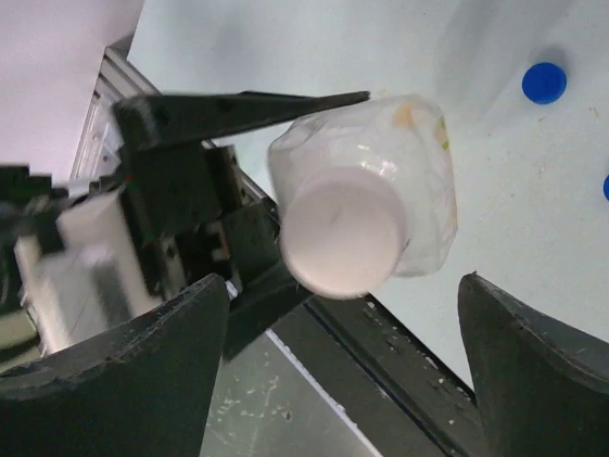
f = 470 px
Query: Which side edge of the frame is the blue cap at x=545, y=78 farthest from: left or right? Answer in JSON.
Result: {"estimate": "left"}
Query: In the camera image, which way does the gripper travel when it goes straight from the blue cap at x=545, y=78 over to the bottle at x=392, y=242: right or left? Answer in JSON.
Result: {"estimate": "left"}
Query: If the photo is trimmed a little at a time from the bottom, which of the white cap at x=344, y=217 or the blue cap at x=545, y=78 gets cut off first? Answer in JSON.
Result: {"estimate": "the white cap"}
